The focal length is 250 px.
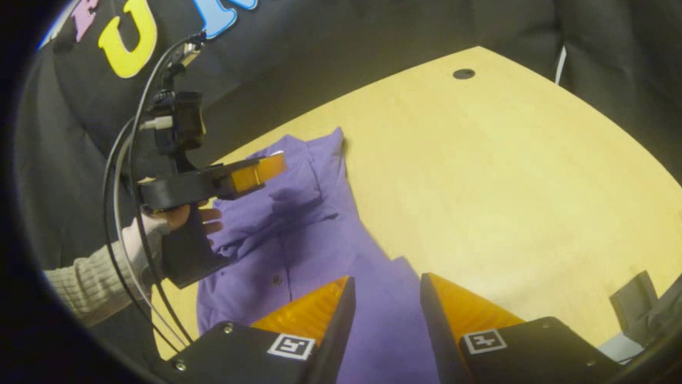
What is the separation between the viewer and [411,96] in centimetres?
49.4

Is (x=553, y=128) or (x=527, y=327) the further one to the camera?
(x=553, y=128)

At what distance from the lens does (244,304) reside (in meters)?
0.322

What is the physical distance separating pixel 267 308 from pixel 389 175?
0.961ft

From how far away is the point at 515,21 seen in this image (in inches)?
15.34

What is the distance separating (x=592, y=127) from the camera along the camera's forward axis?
220mm

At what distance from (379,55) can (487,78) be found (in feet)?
0.951

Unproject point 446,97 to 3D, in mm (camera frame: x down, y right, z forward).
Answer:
(-218, 212, 440)

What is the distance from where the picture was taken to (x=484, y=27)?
454 millimetres

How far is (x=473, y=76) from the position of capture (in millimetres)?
445

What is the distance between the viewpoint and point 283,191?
0.426 meters

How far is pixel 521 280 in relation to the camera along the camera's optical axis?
19.1 cm

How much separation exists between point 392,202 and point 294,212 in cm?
14.9

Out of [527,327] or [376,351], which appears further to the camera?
[376,351]

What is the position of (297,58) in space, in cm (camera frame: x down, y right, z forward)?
(-37.5, -12.5, 53.8)

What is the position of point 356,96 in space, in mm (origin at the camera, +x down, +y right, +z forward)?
(-284, 34, 607)

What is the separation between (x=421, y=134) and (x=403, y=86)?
218 mm

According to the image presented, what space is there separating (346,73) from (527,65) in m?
0.553

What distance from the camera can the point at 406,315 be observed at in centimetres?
22.3

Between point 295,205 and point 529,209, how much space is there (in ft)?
1.047

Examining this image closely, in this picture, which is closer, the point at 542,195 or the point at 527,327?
the point at 527,327

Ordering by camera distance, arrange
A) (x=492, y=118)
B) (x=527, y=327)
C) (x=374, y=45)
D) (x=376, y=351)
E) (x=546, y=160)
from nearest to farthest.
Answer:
(x=527, y=327), (x=376, y=351), (x=546, y=160), (x=492, y=118), (x=374, y=45)

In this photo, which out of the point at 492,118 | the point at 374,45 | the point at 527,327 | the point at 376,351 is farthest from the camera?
the point at 374,45
